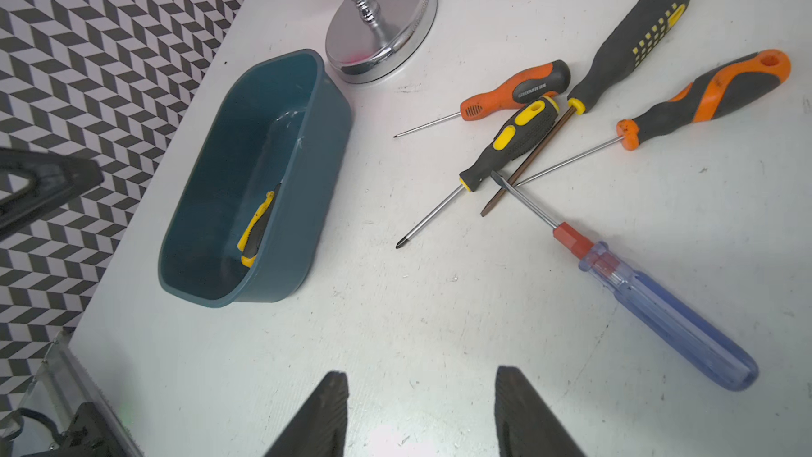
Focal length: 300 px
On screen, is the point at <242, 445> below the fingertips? yes
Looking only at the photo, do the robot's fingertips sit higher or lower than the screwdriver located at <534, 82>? lower
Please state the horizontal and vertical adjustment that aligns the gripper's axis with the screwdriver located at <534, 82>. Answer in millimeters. 94 right, 65 up
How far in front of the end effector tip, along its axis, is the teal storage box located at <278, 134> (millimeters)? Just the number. 315
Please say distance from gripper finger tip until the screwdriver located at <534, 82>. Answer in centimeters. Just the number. 20.4
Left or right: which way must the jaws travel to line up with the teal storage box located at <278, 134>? left
